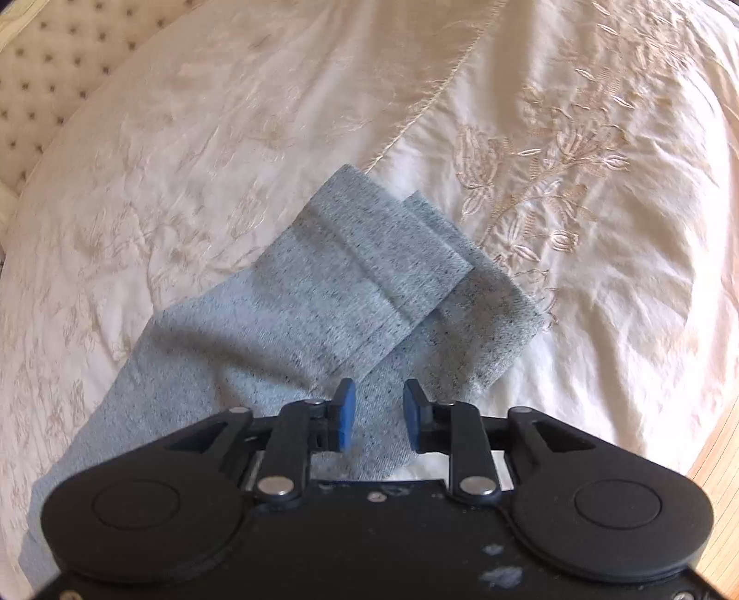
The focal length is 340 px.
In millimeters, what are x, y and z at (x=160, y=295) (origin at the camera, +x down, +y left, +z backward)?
(-12, 212, -285)

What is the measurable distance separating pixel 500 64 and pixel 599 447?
12.14 inches

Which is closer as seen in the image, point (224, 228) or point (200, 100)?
point (224, 228)

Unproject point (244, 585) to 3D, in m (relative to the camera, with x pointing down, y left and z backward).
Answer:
(0.038, 0.019, -0.033)

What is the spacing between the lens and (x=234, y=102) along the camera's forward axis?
0.392 metres

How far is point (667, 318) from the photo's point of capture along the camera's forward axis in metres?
0.153

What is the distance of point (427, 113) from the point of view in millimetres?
260

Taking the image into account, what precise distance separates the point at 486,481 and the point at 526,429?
0.027 meters

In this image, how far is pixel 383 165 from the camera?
0.856 feet

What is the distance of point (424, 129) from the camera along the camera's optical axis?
0.839 feet

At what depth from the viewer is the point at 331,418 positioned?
96mm

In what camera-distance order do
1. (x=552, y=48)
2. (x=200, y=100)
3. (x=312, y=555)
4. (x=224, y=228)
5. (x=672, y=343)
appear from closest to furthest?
1. (x=312, y=555)
2. (x=672, y=343)
3. (x=552, y=48)
4. (x=224, y=228)
5. (x=200, y=100)

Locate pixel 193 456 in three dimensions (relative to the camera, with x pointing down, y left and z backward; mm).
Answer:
(32, 40, -60)

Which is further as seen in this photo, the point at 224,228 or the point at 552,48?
the point at 224,228

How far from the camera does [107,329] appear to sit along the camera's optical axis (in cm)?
28.7

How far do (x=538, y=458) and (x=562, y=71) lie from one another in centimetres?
29.1

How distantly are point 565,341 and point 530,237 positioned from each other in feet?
0.227

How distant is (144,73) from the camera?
54.0 centimetres

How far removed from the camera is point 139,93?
20.60 inches

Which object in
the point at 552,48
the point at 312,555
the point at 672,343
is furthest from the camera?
the point at 552,48

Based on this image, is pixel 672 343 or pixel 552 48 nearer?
pixel 672 343

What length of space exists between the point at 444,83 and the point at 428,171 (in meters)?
0.106

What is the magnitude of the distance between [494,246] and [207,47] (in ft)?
2.352
